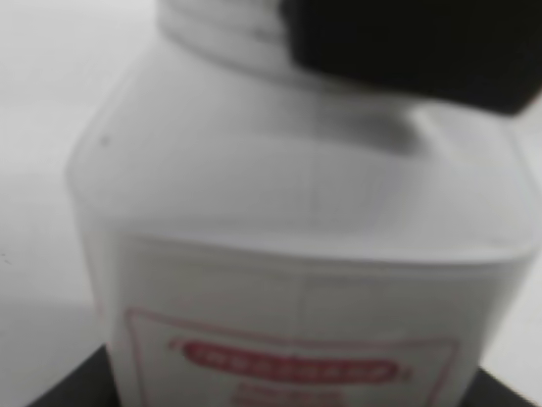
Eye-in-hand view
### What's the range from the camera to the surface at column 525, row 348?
~145 mm

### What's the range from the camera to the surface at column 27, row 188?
~180 mm

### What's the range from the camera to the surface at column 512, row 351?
~144 mm

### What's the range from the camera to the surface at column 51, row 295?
~145 mm

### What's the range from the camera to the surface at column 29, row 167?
~190 mm

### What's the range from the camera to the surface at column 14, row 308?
~140 mm

